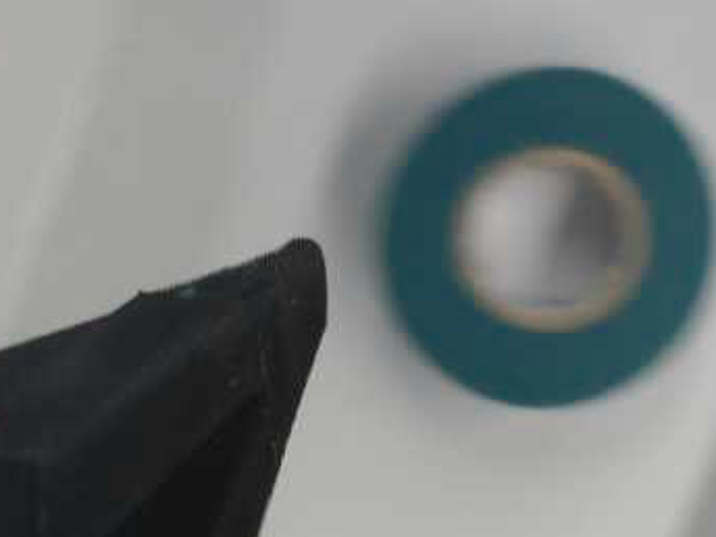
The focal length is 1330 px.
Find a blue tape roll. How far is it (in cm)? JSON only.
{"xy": [590, 113], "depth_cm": 27.3}
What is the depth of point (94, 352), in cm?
11.6
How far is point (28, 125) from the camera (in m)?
0.282
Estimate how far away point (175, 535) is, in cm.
13.2
